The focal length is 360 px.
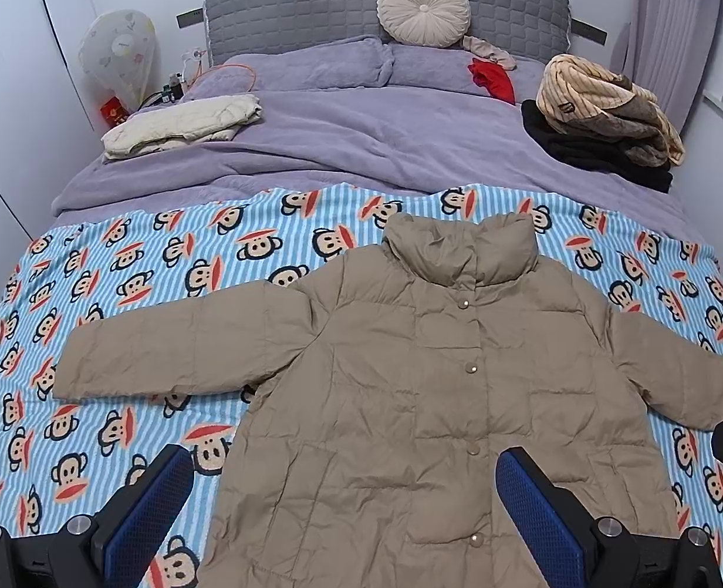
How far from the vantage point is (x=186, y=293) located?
1.786 feet

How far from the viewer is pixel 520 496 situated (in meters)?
0.09

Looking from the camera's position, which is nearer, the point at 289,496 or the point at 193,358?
the point at 289,496

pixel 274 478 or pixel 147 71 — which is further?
pixel 147 71

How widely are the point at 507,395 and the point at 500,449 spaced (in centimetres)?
6.9

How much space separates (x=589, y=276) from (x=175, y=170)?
2.966ft

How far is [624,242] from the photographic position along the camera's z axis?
599 millimetres

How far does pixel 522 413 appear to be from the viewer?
38.3cm

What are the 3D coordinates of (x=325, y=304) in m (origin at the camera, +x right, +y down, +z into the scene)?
(-0.048, 0.014, 0.493)

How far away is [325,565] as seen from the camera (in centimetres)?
27.4

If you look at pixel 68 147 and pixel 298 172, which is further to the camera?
pixel 68 147

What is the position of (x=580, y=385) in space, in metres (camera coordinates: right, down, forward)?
(0.286, 0.108, 0.397)

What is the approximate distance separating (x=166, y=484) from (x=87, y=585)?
47 millimetres

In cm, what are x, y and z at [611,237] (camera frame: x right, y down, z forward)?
(50.5, -13.3, 60.5)

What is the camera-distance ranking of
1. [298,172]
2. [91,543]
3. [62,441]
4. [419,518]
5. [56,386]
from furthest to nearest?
[298,172]
[56,386]
[62,441]
[419,518]
[91,543]

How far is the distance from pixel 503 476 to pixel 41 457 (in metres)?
0.61

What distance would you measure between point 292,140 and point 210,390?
61.0 cm

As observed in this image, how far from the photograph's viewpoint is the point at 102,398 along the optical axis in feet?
1.42

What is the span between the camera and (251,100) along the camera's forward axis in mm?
884

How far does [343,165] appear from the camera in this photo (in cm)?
72.7

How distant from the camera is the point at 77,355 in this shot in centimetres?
45.1

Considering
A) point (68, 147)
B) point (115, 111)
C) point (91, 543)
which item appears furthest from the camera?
point (115, 111)

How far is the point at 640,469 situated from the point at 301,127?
0.97 metres
